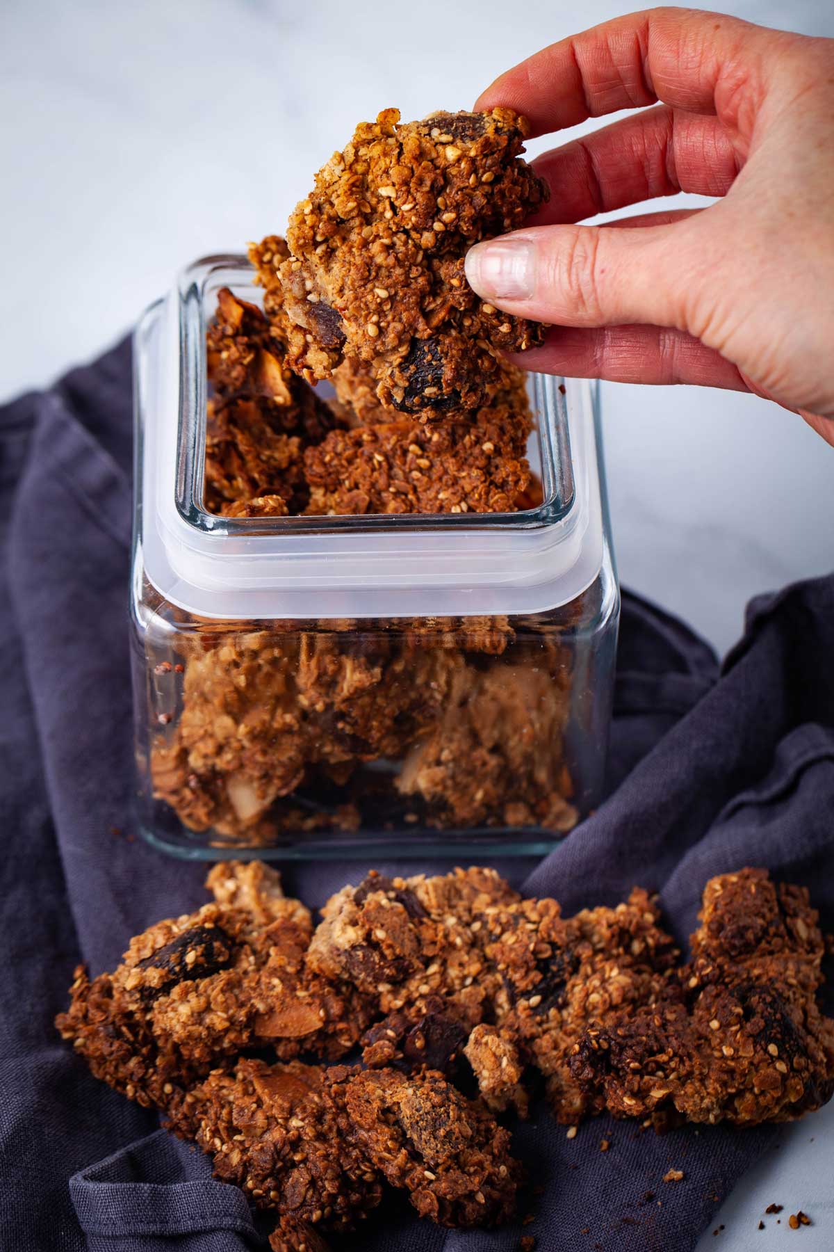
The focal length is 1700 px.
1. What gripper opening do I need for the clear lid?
11.2cm
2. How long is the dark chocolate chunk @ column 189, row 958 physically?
2.4cm
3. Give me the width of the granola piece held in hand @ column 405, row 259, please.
6.0cm
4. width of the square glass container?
13.0cm
